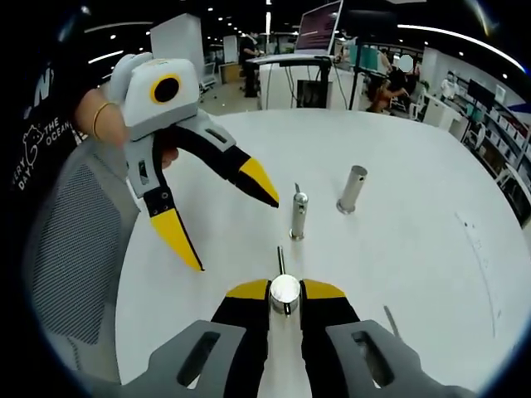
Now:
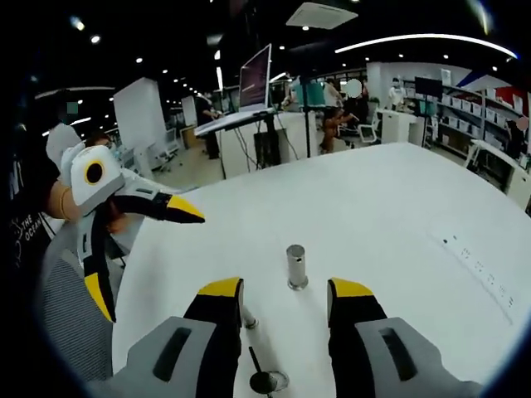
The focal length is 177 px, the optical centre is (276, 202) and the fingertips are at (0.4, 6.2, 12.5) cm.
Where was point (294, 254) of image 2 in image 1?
[357, 172]
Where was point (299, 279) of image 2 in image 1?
[348, 203]
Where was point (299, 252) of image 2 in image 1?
[362, 172]
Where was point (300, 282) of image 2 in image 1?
[348, 207]
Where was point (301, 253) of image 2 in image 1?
[364, 173]
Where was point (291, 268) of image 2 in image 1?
[347, 189]
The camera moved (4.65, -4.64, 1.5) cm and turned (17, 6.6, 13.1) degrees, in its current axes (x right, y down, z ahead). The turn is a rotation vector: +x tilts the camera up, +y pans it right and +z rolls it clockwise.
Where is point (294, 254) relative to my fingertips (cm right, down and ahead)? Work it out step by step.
Same point in image 1: (357, 172)
Lens distortion: too large to triangulate
Depth by eye: about 17.3 cm
Right of the camera: about 1.8 cm
Down from the camera: about 5.3 cm
Offset = (right, down, depth) - fingertips = (1.8, 5.3, 17.3) - (0.4, 6.2, 12.5) = (1.4, -0.9, 4.8) cm
Between the fingers? no
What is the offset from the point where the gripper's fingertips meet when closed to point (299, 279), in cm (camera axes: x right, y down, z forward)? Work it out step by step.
Same point in image 1: (348, 203)
Lens distortion: too large to triangulate
Depth by eye: about 19.2 cm
Right of the camera: about 2.7 cm
Down from the camera: about 9.0 cm
Offset = (right, down, depth) - fingertips = (2.7, 9.0, 19.2) - (0.4, 6.2, 12.5) = (2.3, 2.8, 6.7) cm
Between the fingers? no
